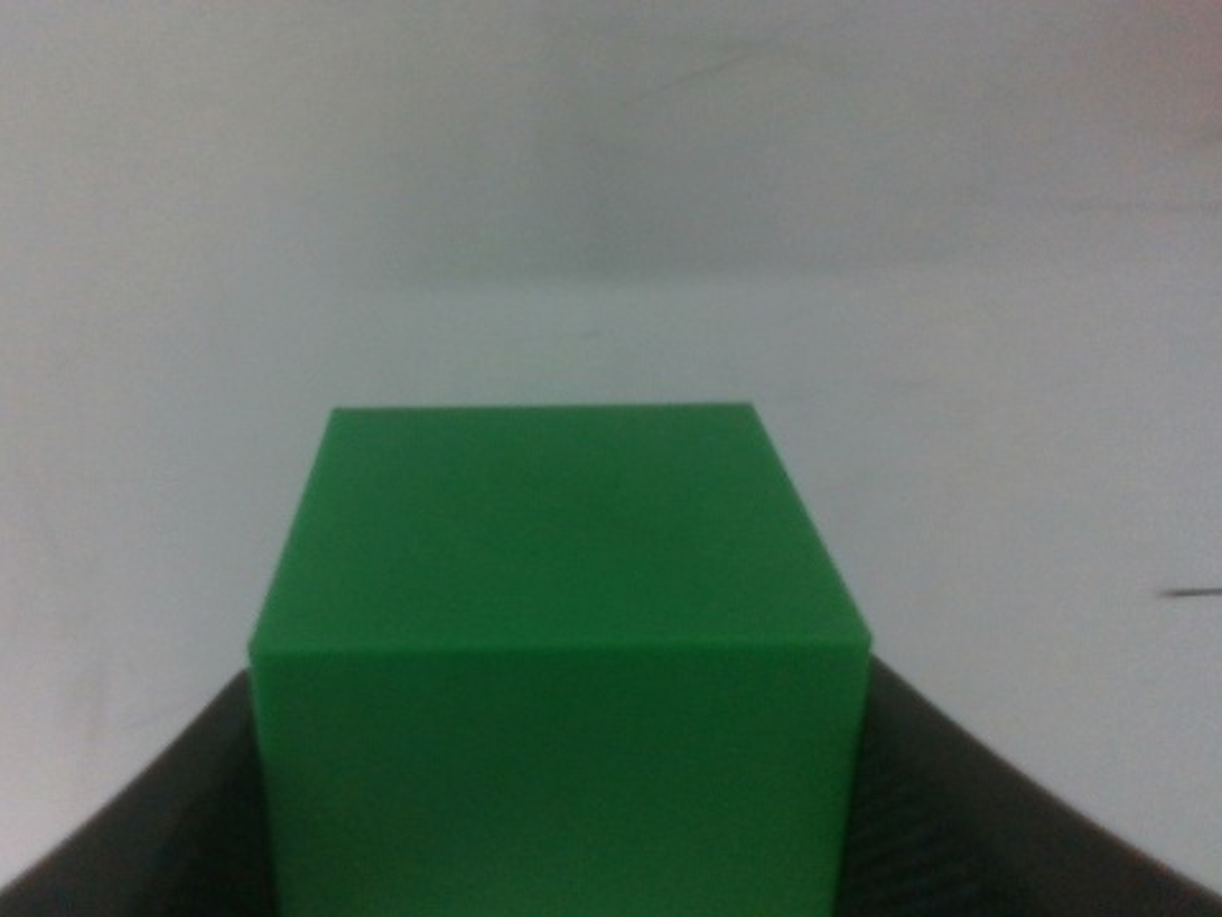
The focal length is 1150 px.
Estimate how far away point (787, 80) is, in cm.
17.8
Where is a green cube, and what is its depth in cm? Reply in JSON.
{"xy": [561, 650], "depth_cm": 9.7}
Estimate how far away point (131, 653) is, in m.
0.205
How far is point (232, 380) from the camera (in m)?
0.189
